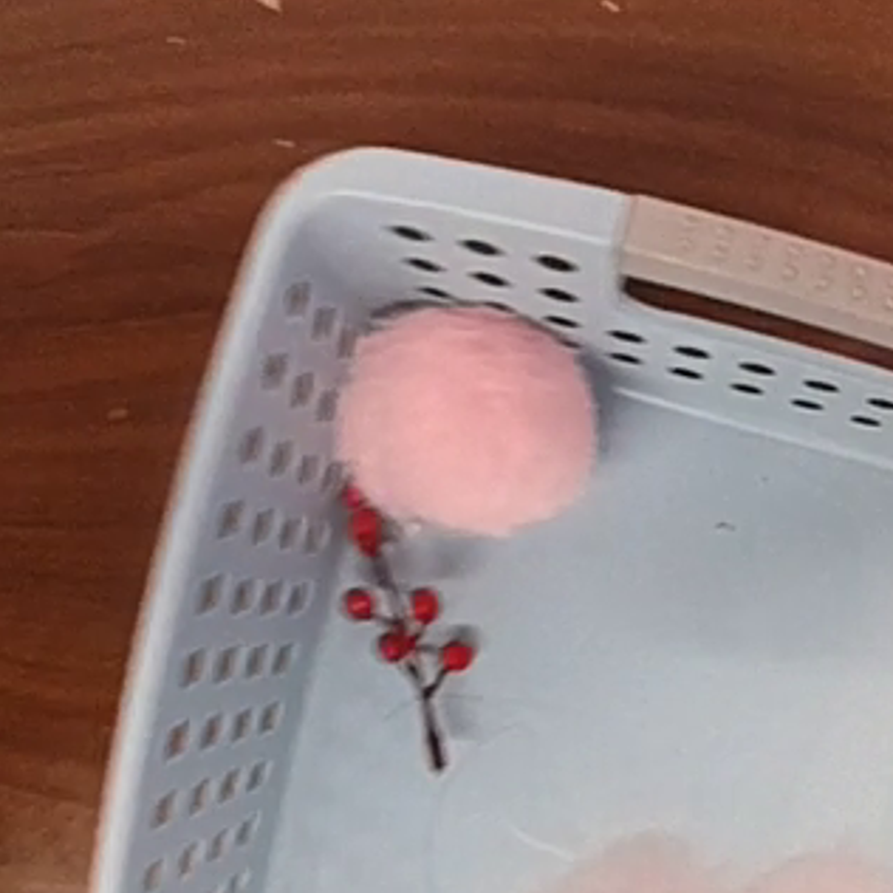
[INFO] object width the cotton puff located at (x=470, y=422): 57 millimeters
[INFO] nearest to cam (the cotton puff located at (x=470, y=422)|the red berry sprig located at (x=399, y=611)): the cotton puff
